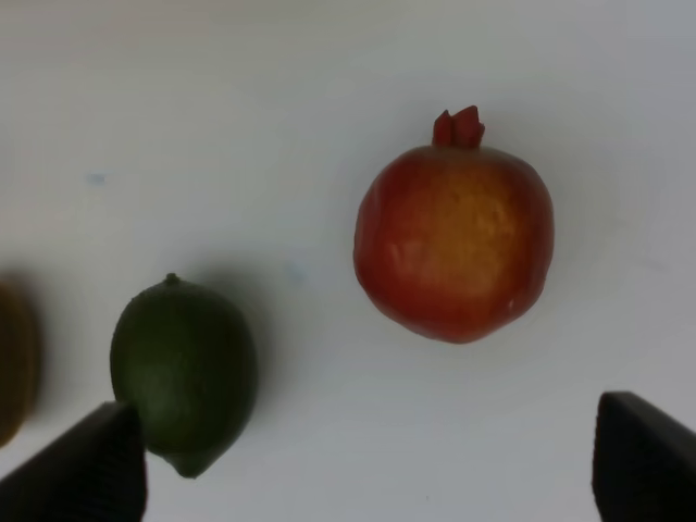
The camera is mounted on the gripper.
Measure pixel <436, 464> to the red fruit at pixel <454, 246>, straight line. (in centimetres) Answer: Close to 11.7 cm.
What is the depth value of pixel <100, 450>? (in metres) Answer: Close to 0.109 m.
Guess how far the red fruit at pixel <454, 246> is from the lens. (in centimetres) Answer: About 23.0 cm from the camera.
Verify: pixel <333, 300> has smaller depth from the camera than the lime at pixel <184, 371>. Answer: Nope
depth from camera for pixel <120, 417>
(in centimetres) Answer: Roughly 11.9 cm.
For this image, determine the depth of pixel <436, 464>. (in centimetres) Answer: 29.7 cm, roughly.
